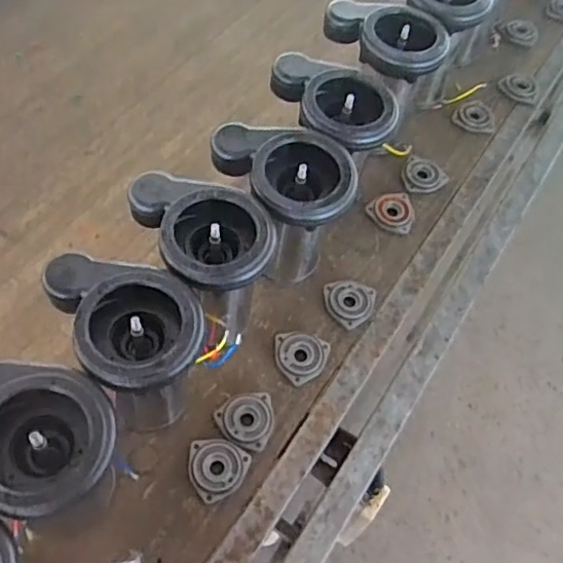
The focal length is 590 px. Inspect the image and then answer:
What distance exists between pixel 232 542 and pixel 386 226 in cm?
47.4

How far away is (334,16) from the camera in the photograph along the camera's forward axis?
825 mm

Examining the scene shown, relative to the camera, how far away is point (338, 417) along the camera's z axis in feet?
2.33

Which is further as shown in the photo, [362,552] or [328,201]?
[362,552]

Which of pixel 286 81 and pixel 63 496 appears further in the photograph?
pixel 286 81

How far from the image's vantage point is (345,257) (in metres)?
0.83

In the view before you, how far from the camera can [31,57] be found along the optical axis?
1008mm

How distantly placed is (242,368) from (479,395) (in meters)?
1.15

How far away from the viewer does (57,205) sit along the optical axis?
834 millimetres

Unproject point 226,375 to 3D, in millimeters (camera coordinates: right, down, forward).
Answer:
(-68, 117, 733)

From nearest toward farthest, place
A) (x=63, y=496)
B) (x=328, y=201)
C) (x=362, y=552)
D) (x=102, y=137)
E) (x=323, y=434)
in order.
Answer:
(x=63, y=496) → (x=328, y=201) → (x=323, y=434) → (x=102, y=137) → (x=362, y=552)

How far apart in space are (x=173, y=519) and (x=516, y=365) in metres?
1.36

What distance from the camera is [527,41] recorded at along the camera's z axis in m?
1.13

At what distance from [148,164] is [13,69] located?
32.9cm

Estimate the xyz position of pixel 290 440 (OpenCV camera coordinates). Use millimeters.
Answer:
(10, 185, 693)

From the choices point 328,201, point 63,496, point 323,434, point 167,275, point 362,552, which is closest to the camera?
point 63,496

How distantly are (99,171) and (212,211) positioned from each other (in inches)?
12.26

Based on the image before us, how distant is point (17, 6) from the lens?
1.08 metres

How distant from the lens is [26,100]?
94.7cm

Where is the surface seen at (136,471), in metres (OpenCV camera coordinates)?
(-0.162, 0.212, 0.657)

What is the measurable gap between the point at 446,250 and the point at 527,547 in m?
1.02

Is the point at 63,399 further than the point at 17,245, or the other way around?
the point at 17,245

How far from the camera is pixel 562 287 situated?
1.90m
